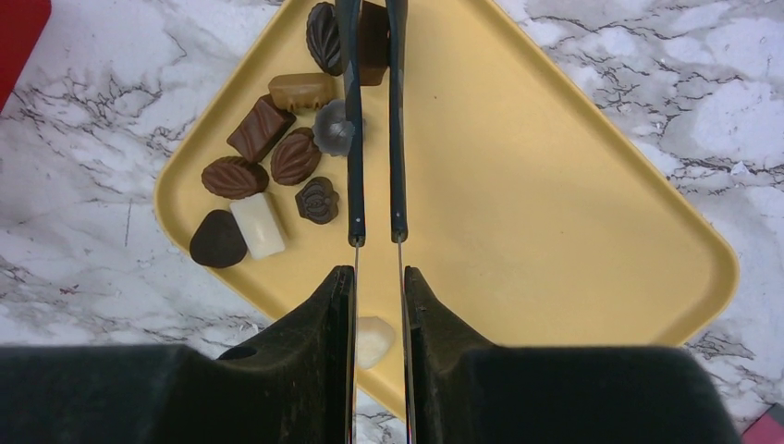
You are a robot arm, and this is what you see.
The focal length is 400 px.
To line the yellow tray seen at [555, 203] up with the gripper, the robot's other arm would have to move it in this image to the left.
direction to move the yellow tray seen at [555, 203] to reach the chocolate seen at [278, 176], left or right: left
